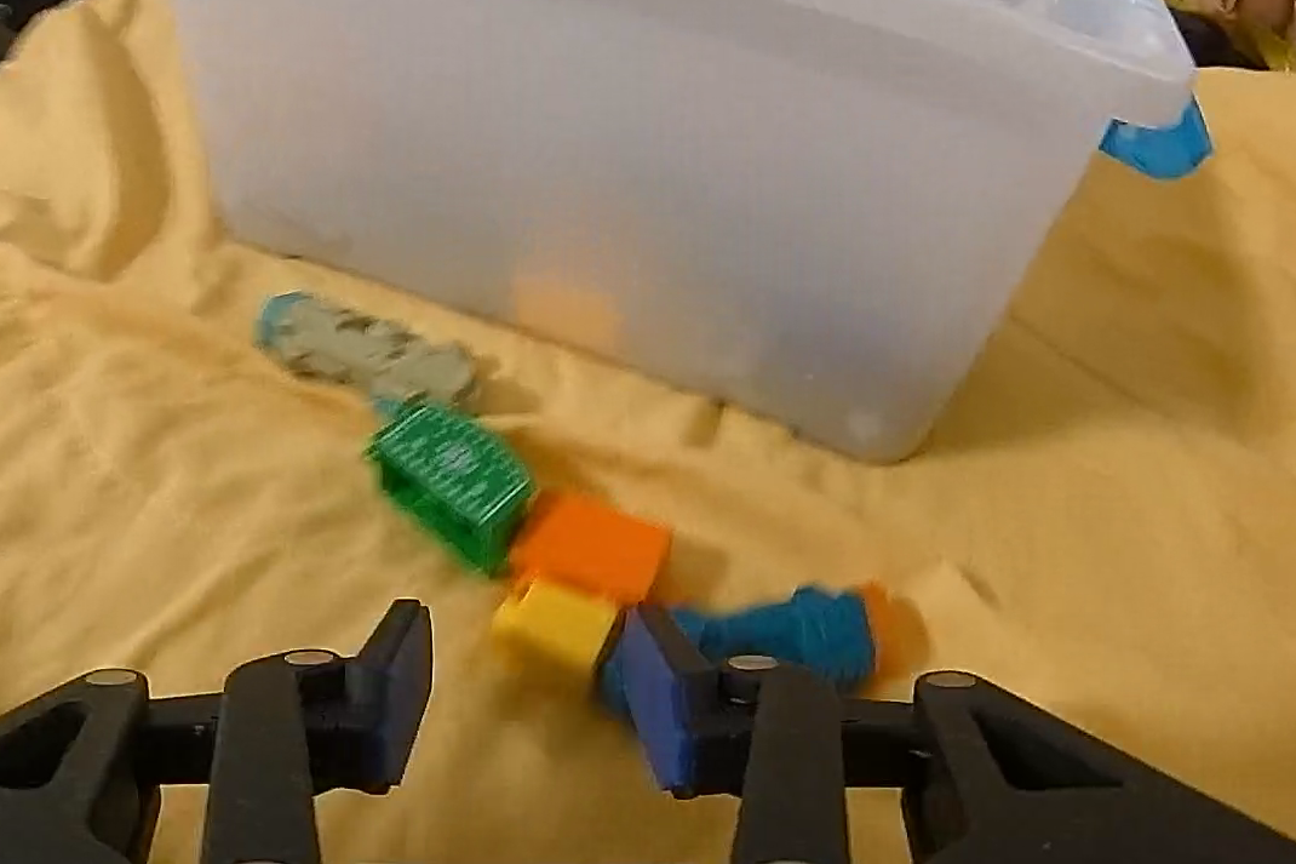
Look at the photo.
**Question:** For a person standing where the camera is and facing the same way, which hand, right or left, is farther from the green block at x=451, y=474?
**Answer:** Right.

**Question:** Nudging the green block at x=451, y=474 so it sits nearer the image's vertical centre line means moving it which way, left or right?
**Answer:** Right.

